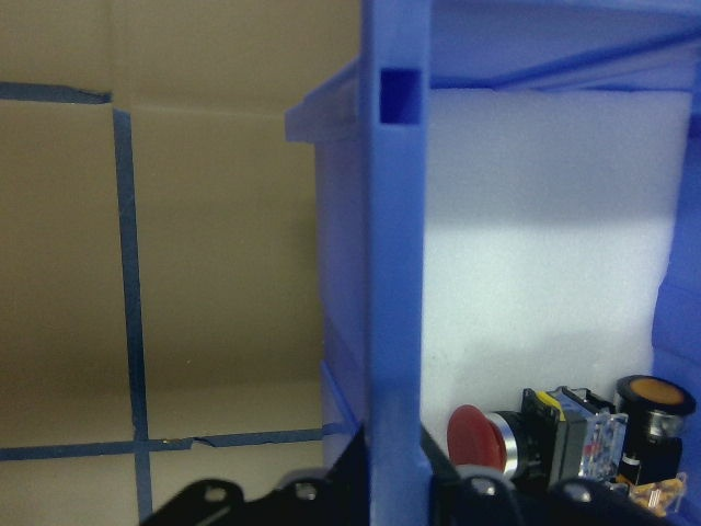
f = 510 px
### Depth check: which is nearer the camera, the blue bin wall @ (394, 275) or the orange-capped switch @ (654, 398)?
blue bin wall

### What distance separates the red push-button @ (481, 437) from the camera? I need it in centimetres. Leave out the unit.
26.6

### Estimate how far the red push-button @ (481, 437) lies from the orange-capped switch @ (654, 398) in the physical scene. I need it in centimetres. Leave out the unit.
10.4

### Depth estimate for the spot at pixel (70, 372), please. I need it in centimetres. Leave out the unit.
34.1

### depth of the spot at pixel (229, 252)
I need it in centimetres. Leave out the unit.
34.3

